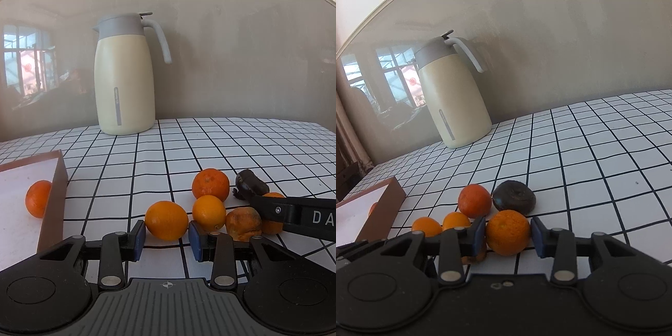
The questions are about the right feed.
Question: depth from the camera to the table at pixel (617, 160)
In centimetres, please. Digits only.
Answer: 21.5

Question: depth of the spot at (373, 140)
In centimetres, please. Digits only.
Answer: 67.2

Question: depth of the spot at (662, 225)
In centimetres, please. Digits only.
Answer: 11.8

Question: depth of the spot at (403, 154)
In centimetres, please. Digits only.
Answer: 67.6

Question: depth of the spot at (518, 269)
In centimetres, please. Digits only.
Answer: 14.2

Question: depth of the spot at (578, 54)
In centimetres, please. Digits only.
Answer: 40.6

